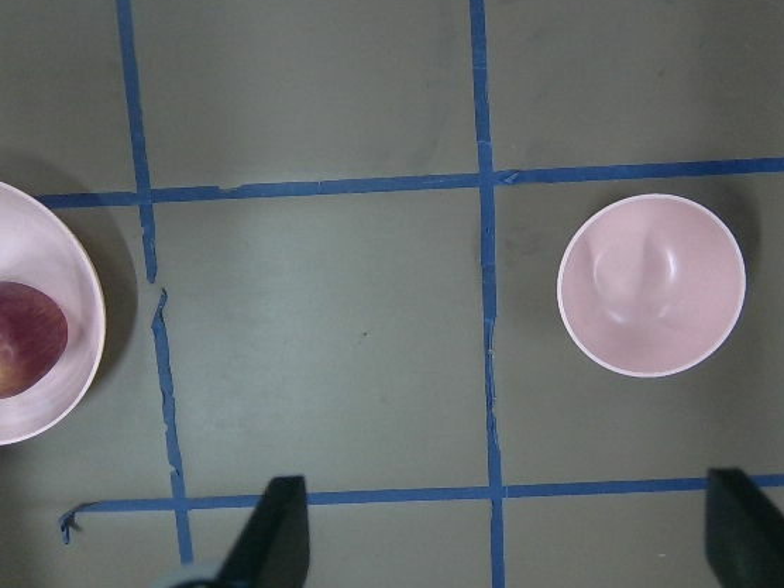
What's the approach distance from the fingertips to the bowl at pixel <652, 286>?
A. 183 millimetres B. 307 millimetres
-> B.
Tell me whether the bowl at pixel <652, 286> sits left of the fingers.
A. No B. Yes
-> A.
